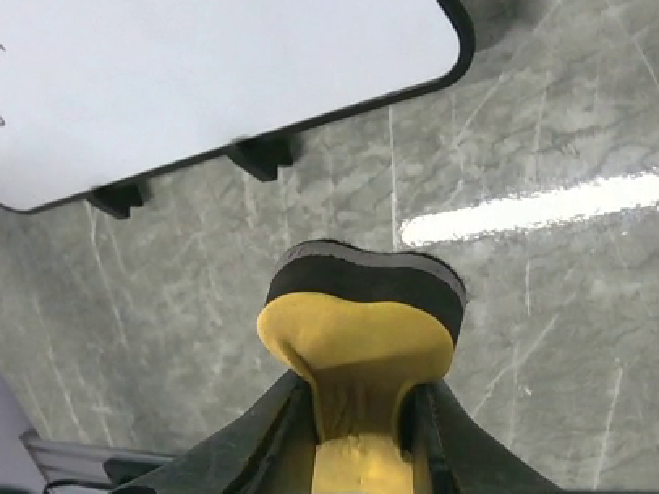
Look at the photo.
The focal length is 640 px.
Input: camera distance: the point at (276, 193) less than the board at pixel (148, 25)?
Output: no
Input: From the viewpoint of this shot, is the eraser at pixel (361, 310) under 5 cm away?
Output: no
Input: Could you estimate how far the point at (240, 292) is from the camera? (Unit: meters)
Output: Roughly 0.445 m from the viewpoint.
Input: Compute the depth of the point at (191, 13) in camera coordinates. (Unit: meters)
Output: The depth is 0.274 m.
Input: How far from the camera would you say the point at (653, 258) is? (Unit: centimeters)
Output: Maybe 26.5 cm.
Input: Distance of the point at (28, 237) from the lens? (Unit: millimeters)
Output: I'd say 593 mm.
